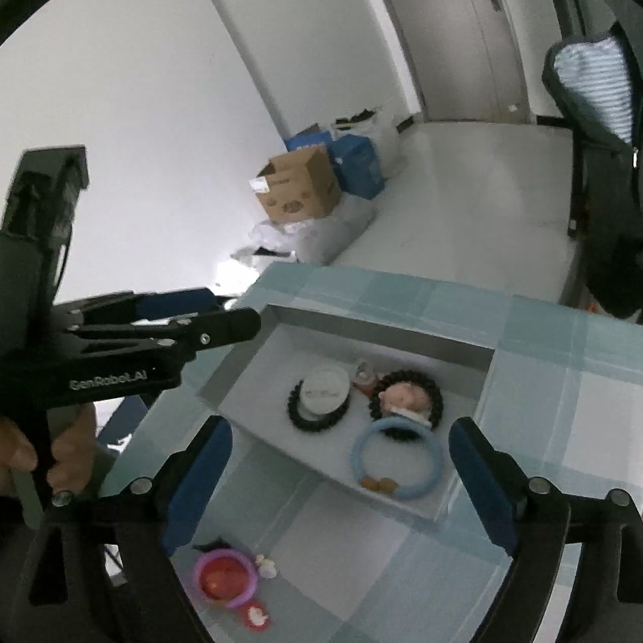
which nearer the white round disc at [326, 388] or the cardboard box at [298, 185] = white round disc
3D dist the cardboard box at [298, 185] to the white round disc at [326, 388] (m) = 0.95
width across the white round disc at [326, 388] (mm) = 42
